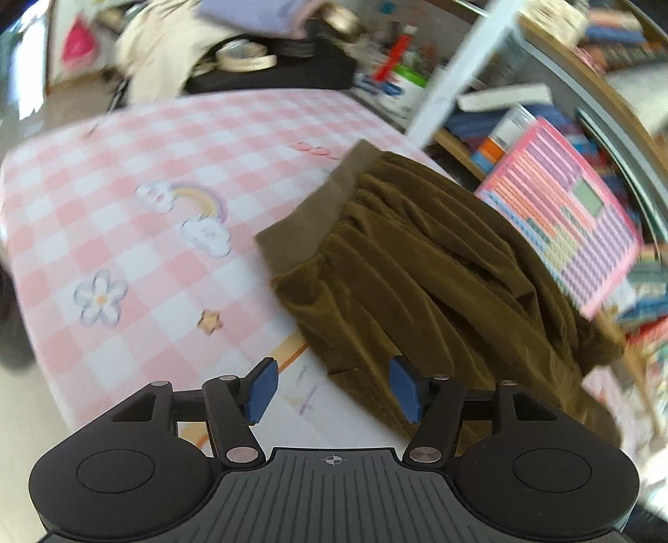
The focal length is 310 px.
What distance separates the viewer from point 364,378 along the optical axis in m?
0.18

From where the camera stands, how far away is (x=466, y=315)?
24.8cm

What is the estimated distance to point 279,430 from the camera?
16.6 centimetres

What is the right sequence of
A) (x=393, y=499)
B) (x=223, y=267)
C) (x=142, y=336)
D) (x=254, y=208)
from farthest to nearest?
(x=254, y=208) → (x=223, y=267) → (x=142, y=336) → (x=393, y=499)

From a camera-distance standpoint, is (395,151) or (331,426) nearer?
(331,426)

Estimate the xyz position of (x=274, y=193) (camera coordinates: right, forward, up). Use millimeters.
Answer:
(-56, 278, 88)

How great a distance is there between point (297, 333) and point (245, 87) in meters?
0.39

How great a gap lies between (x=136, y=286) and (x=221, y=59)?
1.331 feet

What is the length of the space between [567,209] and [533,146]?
11.9 centimetres

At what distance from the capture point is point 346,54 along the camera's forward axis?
1.693ft

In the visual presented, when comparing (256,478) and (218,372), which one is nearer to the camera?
(256,478)

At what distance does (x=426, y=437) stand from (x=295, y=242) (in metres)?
0.17

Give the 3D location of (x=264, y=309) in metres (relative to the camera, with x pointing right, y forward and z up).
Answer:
(-0.048, 0.208, -0.014)

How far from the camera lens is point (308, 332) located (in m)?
0.20

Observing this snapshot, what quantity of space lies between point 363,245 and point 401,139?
1.198 feet

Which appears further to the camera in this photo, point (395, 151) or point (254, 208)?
point (395, 151)

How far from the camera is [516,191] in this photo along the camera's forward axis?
1.397ft

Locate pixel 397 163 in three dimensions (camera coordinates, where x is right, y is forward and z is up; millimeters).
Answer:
(69, 319, 137)

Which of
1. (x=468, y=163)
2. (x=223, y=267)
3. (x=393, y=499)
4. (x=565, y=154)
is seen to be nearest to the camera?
(x=393, y=499)

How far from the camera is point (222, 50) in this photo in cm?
36.6

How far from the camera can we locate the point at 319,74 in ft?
1.55

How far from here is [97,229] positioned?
180 millimetres

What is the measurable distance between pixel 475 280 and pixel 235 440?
25.4 cm
